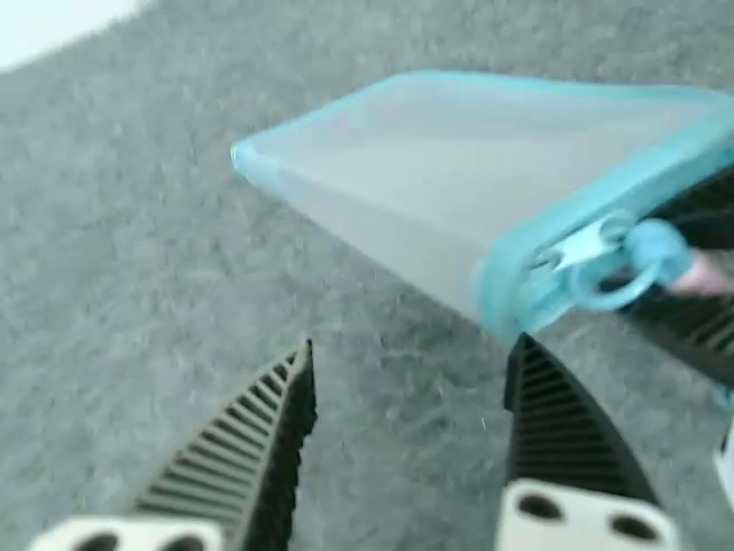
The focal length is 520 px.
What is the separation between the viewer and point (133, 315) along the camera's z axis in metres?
0.261

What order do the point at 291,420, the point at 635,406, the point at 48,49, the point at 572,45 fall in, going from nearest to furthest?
the point at 291,420 < the point at 635,406 < the point at 572,45 < the point at 48,49

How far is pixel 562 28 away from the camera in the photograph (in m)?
0.284

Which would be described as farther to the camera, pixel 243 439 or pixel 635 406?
pixel 635 406

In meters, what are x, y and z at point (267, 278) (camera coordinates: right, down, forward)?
(-0.049, 0.000, 0.259)

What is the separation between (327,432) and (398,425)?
32mm

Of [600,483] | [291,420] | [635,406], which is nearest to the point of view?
[600,483]

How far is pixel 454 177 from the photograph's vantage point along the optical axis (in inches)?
8.71

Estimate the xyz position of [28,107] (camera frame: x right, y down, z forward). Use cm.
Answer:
(-21.1, -10.7, 32.4)

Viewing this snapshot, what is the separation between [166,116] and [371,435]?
0.219m

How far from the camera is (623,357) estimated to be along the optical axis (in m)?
0.226

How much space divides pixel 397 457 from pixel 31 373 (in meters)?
0.184

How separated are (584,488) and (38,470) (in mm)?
249

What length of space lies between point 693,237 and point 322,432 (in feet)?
0.530

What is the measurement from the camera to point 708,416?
0.705 feet

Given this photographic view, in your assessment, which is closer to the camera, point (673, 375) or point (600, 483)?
point (600, 483)

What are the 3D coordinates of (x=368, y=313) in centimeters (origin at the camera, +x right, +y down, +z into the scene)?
(0.1, 1.7, 24.6)

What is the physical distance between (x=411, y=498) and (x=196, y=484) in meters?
0.153

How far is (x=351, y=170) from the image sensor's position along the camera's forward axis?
241mm

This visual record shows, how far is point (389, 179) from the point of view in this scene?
0.755 ft

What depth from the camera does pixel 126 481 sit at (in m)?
0.233

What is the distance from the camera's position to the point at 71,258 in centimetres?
27.7

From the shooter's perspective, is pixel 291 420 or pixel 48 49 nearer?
pixel 291 420
